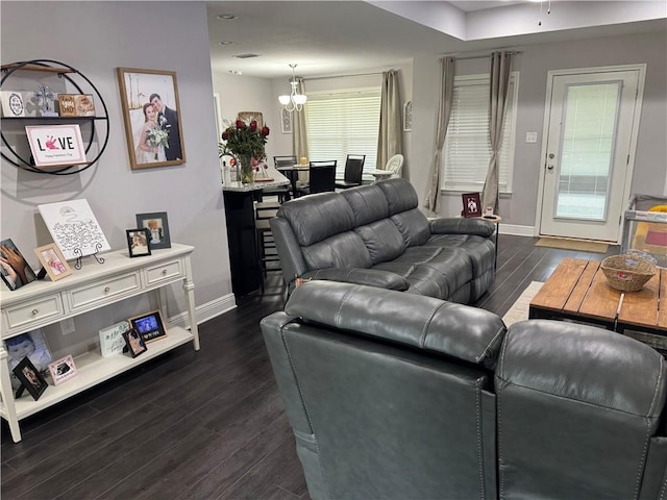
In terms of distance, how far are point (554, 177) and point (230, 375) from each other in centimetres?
489

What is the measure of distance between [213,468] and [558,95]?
5643mm

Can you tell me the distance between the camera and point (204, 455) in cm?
217

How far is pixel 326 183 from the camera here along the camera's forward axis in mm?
5613

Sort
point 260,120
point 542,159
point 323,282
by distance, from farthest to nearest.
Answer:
1. point 260,120
2. point 542,159
3. point 323,282

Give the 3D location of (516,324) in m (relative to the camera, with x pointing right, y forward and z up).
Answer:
(0.48, 1.20, -0.19)

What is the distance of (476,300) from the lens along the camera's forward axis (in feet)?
12.8

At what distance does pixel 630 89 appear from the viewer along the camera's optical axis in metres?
5.25

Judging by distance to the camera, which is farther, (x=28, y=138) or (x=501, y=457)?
(x=28, y=138)

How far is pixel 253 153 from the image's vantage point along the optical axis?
4.12 m

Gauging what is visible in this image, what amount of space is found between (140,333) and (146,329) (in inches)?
2.5

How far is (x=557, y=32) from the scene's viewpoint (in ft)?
16.4

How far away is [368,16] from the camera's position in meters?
3.93

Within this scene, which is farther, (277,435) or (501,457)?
(277,435)

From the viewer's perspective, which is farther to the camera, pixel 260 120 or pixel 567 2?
pixel 260 120

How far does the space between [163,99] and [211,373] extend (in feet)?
6.20

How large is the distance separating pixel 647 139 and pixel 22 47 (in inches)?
235

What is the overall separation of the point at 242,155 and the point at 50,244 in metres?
1.91

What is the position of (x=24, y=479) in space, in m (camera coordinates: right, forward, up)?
(-1.38, 2.05, -1.02)

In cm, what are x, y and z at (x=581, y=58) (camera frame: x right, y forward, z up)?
(293, 545, 226)

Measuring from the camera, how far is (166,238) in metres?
3.02

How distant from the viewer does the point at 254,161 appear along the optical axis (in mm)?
4191

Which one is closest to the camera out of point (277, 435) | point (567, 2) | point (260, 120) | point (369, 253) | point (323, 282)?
point (323, 282)
